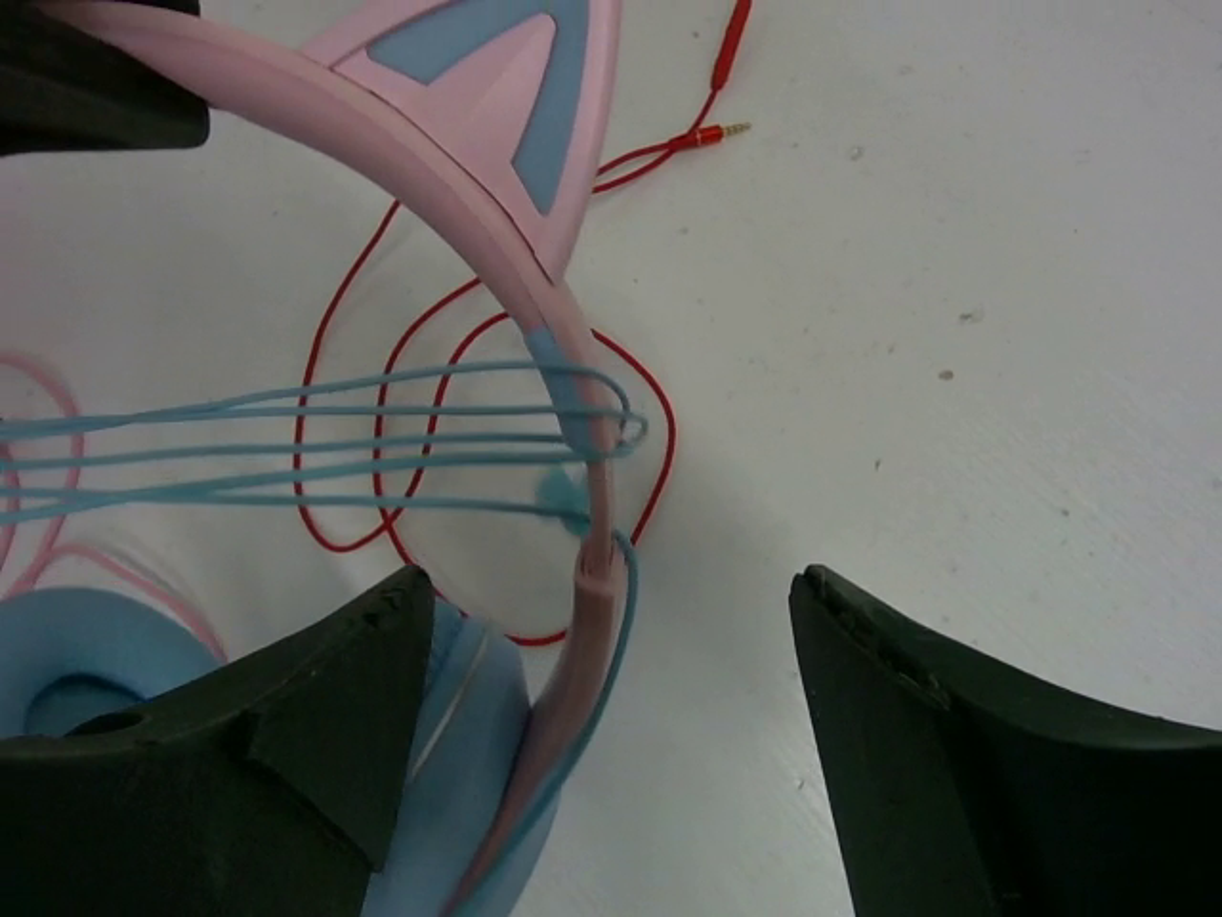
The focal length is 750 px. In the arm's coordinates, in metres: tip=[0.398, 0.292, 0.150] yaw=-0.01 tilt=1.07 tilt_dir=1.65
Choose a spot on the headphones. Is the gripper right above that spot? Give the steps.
Headphones: pixel (464, 104)
Where the gripper would land: (610, 581)
Gap right in the image ≈ -0.014 m
Gap up in the image ≈ 0.069 m
Image right, in the arm's axes = (cos(yaw), sin(yaw)) = (cos(-0.01), sin(-0.01)) = (1.000, -0.010)
Image up, in the arm's axes = (-sin(yaw), cos(yaw)) = (0.010, 1.000)
Move = gap right * image right + gap up * image up = -0.014 * (1.000, -0.010) + 0.069 * (0.010, 1.000) = (-0.013, 0.069) m
New position = tip + move = (0.398, 0.292) + (-0.013, 0.069) = (0.385, 0.361) m
Distance to move = sqrt((-0.013)^2 + 0.069^2) = 0.070 m
Lined up (within 0.02 m)? 0.070 >= 0.02, so no
